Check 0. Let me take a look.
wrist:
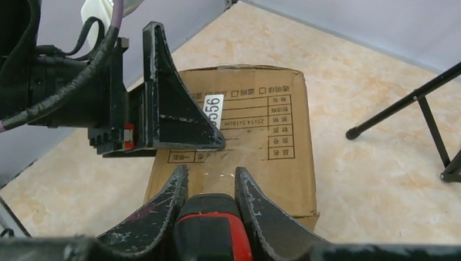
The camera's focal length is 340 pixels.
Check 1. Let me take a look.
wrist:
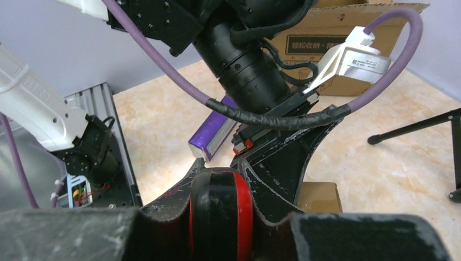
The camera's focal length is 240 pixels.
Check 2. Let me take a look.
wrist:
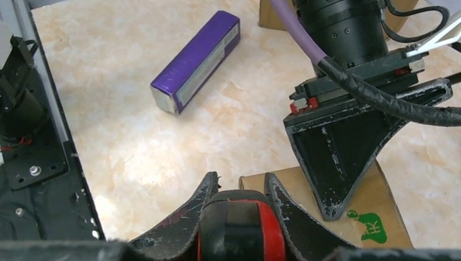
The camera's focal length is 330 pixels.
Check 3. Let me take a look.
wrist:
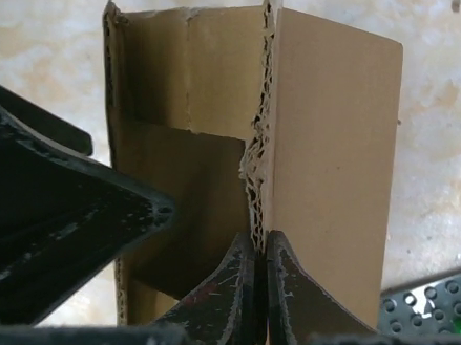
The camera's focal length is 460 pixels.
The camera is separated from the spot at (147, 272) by 24.1cm.
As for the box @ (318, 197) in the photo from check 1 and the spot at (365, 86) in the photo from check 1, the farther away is the spot at (365, 86) in the photo from check 1.
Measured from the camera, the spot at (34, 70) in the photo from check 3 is 38.7cm away.
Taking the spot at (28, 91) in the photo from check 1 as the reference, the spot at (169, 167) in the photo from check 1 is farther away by 19.4cm.
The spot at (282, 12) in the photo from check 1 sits 19.1cm from the camera.
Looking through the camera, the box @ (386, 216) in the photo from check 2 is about 23.4cm away.
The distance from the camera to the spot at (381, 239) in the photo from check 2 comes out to 22.7cm.
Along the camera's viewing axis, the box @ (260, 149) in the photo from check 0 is 30.1cm out.
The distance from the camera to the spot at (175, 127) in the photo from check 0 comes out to 27.2cm.
